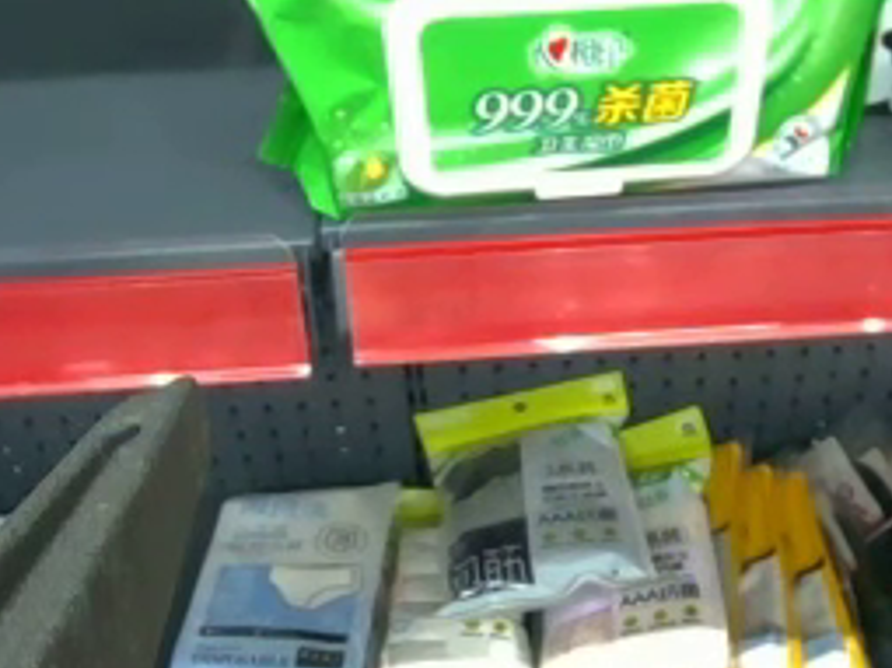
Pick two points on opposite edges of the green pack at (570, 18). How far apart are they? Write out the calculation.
Physical size ~ 18.2 cm
Edge pixels: (265, 35), (880, 1)
Size in pixels = sqrt((880 - 265)**2 + (35 - 1)**2) = 616 px
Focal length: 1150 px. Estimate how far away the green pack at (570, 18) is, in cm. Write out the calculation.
Depth = focal length * physical size / size in pixels = 1150 * 18.2 / 616 = 34.0 cm
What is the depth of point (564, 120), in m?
0.351
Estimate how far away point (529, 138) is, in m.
0.355
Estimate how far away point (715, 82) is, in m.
0.346
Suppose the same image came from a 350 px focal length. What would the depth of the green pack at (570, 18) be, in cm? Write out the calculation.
Depth = focal length * physical size / size in pixels = 350 * 18.2 / 616 = 10.3 cm
